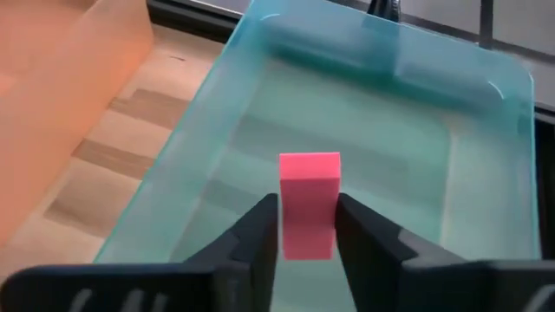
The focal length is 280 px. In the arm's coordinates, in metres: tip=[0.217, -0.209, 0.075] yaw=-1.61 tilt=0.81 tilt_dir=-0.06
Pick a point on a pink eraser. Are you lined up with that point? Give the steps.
Pink eraser: pixel (309, 204)
Spot straight below the gripper: (309, 204)
Error right in the image ≈ -0.001 m
Error up in the image ≈ -0.002 m
Image right, in the arm's axes = (cos(yaw), sin(yaw)) = (cos(-1.61), sin(-1.61)) = (-0.039, -0.999)
Image up, in the arm's axes = (-sin(yaw), cos(yaw)) = (0.999, -0.039)
Move = error right × image right + error up × image up = -0.001 × (-0.039, -0.999) + (-0.002) × (0.999, -0.039) = (-0.002, 0.001) m
Goal = tip + move = (0.217, -0.209) + (-0.002, 0.001) = (0.215, -0.208) m
Distance to move = √((-0.002)² + 0.001²) = 0.002 m
Lined up (within 0.02 m)? 0.002 < 0.02, so yes
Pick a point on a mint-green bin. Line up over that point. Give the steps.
Mint-green bin: pixel (486, 173)
Spot straight below the gripper: (309, 204)
Error right in the image ≈ 0.140 m
Error up in the image ≈ 0.048 m
Image right, in the arm's axes = (cos(yaw), sin(yaw)) = (cos(-1.61), sin(-1.61)) = (-0.039, -0.999)
Image up, in the arm's axes = (-sin(yaw), cos(yaw)) = (0.999, -0.039)
Move = error right × image right + error up × image up = 0.140 × (-0.039, -0.999) + 0.048 × (0.999, -0.039) = (0.042, -0.142) m
Goal = tip + move = (0.217, -0.209) + (0.042, -0.142) = (0.259, -0.351) m
Distance to move = √(0.042² + (-0.142)²) = 0.148 m
Lined up before the move (within 0.02 m)? 0.148 ≥ 0.02, so no
